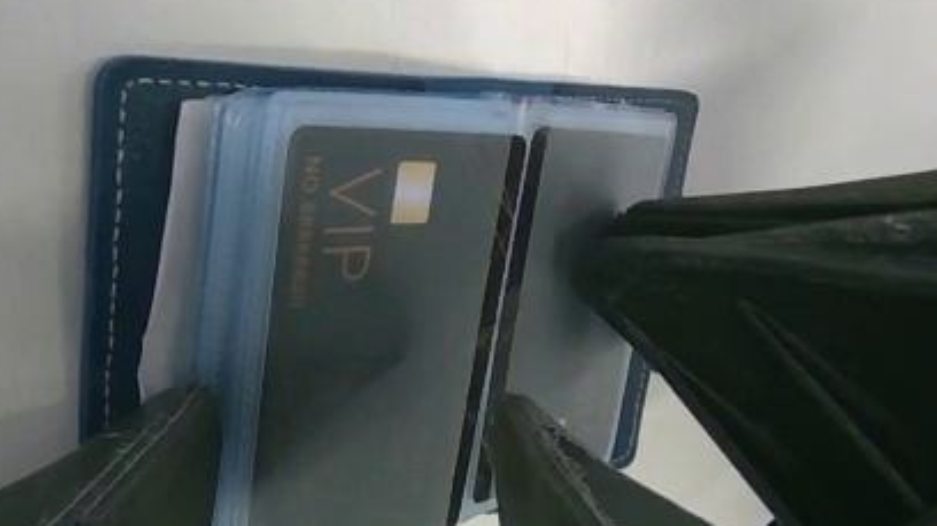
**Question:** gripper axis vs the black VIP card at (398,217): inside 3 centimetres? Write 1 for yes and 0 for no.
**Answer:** 1

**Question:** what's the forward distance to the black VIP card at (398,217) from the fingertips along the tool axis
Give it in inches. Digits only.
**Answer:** 1.3

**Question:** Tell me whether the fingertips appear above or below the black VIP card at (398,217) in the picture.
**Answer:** below

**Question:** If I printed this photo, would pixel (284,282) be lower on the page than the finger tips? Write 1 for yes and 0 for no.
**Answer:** 0

